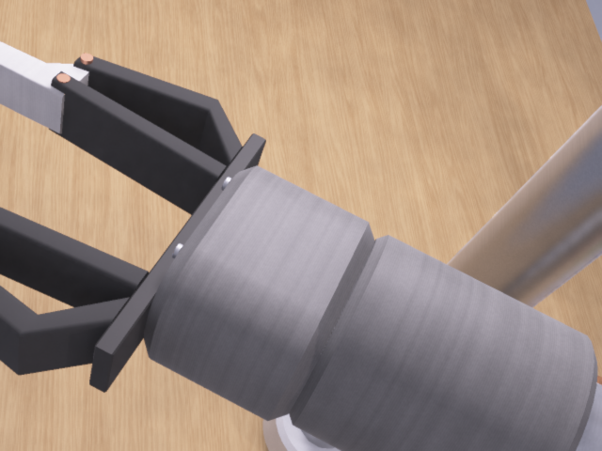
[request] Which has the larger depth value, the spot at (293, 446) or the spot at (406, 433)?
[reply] spot at (293, 446)
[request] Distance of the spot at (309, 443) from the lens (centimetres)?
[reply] 59.1
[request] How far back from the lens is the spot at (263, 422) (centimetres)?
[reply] 61.6
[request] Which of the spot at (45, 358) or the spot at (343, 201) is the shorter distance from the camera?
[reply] spot at (45, 358)
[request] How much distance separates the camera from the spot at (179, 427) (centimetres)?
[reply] 59.4
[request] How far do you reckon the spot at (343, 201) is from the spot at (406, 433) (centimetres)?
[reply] 54.6
